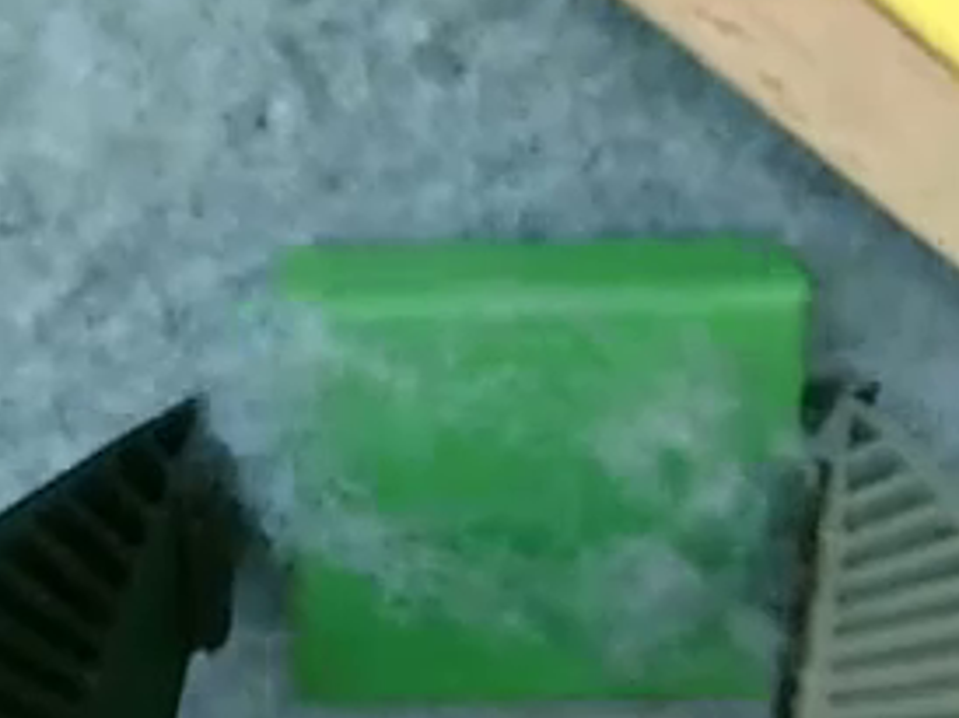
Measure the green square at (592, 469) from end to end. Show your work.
Physical size: about 3.2 cm
Edge pixels: (299, 475), (782, 466)
Size in pixels = sqrt((782 - 299)^2 + (475 - 466)^2) = 483 px
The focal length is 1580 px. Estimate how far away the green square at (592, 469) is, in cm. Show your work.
Depth = focal length * physical size / size in pixels = 1580 * 3.2 / 483 = 10.5 cm
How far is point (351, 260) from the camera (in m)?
0.108
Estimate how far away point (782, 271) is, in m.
0.104
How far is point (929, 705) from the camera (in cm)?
8.8
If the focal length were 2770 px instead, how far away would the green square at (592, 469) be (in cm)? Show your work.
Depth = focal length * physical size / size in pixels = 2770 * 3.2 / 483 = 18.4 cm
